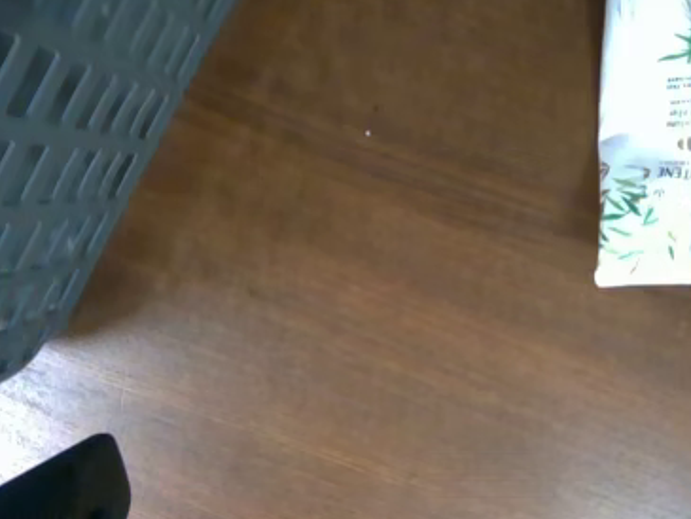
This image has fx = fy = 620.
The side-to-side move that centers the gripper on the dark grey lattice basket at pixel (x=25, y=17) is 133 mm left.
